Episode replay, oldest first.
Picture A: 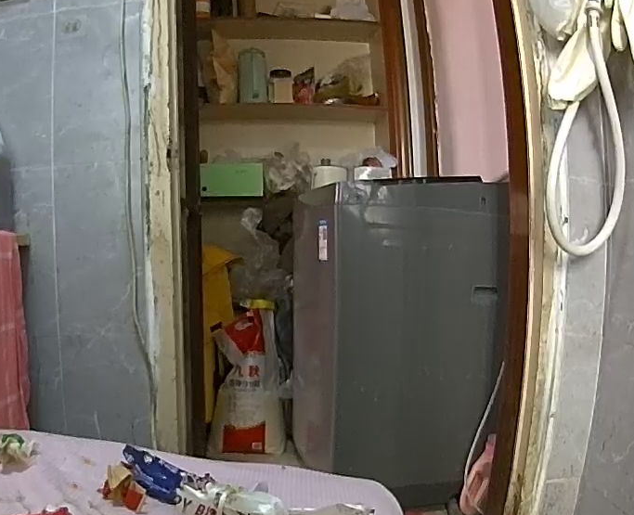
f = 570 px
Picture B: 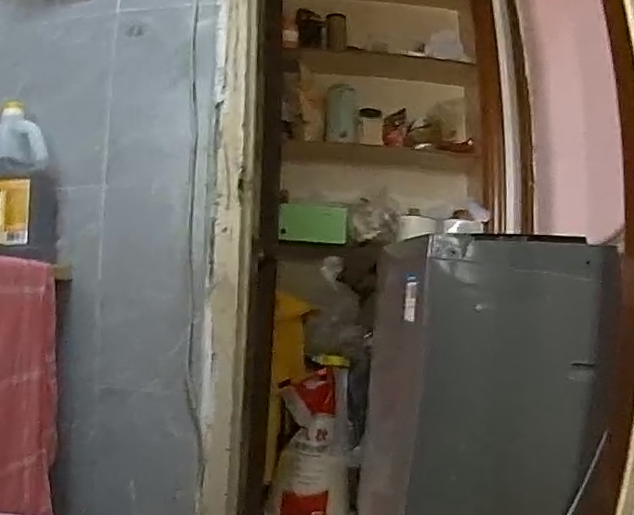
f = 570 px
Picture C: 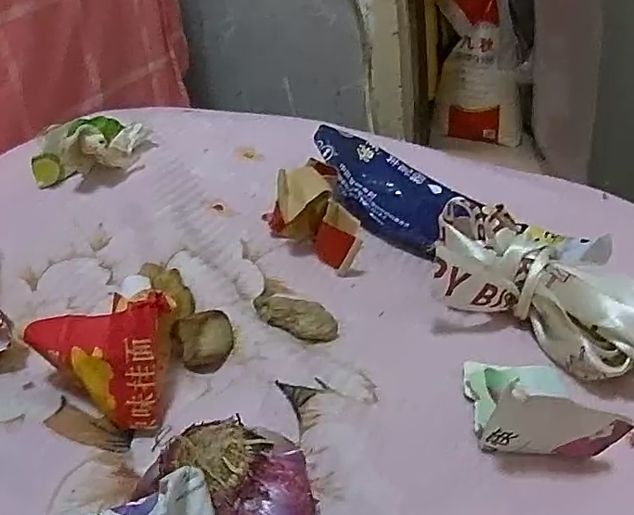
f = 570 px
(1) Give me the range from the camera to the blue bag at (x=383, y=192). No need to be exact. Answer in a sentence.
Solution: The blue bag at (x=383, y=192) has a depth from the camera of 10 in.
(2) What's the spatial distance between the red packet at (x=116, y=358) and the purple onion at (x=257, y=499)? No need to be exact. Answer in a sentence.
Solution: Between the red packet at (x=116, y=358) and the purple onion at (x=257, y=499), the distance is 2 in.
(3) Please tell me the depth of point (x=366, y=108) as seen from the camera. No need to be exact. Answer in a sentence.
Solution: The scene depth at point (x=366, y=108) is 28 in.
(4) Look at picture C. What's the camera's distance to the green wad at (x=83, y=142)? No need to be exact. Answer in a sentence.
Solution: The scene depth at the green wad at (x=83, y=142) is 10 in.
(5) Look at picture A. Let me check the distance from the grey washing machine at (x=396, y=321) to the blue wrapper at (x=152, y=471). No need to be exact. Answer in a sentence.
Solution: Measured point to point, the grey washing machine at (x=396, y=321) and the blue wrapper at (x=152, y=471) are 37 in apart.
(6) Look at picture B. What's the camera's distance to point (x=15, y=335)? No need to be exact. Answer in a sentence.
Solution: The range from the camera to point (x=15, y=335) is 23 in.
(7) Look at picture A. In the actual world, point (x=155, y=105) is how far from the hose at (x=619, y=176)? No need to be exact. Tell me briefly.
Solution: Straight-line distance, point (x=155, y=105) to the hose at (x=619, y=176): 31 in.
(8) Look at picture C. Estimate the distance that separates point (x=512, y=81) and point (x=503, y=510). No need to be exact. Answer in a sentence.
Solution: The 3D distance between point (x=512, y=81) and point (x=503, y=510) comes to 60 in.
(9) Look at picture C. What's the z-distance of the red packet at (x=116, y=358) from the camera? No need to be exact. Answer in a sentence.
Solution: Judging by eye, the red packet at (x=116, y=358) is 6 in from the camera.
